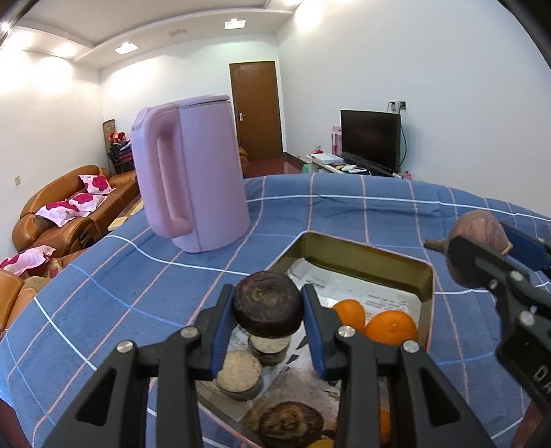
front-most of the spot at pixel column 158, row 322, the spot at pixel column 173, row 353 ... the spot at pixel column 173, row 353
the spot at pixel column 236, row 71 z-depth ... 335.9 cm
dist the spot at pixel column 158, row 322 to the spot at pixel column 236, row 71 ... 438.8 cm
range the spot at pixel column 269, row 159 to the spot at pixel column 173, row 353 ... 443.5 cm
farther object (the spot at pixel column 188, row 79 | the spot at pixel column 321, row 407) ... the spot at pixel column 188, row 79
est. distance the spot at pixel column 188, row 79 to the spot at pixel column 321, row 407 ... 447.1 cm
